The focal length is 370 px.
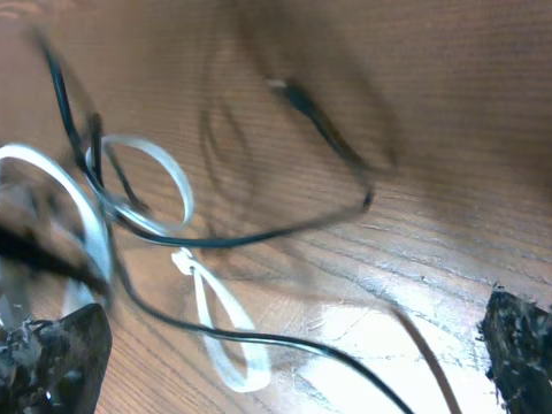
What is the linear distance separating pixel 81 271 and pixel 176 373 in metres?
0.141

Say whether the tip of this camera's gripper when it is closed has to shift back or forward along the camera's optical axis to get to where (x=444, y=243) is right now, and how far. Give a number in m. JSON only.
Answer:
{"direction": "forward", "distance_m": 0.063}

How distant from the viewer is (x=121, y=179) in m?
0.301

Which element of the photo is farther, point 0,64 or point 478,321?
point 0,64

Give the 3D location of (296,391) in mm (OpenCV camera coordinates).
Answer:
(11, 98, 198)

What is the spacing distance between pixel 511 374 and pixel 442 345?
0.261 ft

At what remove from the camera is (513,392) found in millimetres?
82

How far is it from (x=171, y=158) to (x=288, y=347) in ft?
0.493

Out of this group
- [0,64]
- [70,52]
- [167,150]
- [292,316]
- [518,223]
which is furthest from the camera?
[0,64]

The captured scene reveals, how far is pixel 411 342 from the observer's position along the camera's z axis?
16.5 centimetres

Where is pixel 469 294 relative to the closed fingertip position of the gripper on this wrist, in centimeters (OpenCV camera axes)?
(7.8, 0.2, 5.7)

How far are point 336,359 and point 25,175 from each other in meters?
0.386

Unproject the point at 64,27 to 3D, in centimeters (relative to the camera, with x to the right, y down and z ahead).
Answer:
(-20.7, -17.7, 36.9)

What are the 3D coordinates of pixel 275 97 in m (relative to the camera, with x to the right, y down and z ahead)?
(0.000, -0.063, 0.214)

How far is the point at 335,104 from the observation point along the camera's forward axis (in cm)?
19.1

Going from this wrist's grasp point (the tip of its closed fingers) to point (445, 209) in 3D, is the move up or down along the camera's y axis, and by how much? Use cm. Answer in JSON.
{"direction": "up", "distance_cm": 3.3}

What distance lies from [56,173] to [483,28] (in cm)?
36.9

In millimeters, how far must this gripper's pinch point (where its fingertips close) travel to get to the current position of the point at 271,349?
122

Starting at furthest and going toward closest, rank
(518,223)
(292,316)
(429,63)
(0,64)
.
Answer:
1. (0,64)
2. (292,316)
3. (429,63)
4. (518,223)

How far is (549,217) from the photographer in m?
0.137

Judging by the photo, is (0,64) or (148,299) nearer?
(148,299)

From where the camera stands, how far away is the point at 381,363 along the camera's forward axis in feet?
0.565

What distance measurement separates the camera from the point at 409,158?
0.168 meters

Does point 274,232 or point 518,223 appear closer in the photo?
point 518,223

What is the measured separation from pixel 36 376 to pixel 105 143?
0.279 metres

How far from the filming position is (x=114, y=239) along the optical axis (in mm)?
303

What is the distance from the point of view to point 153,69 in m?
0.281
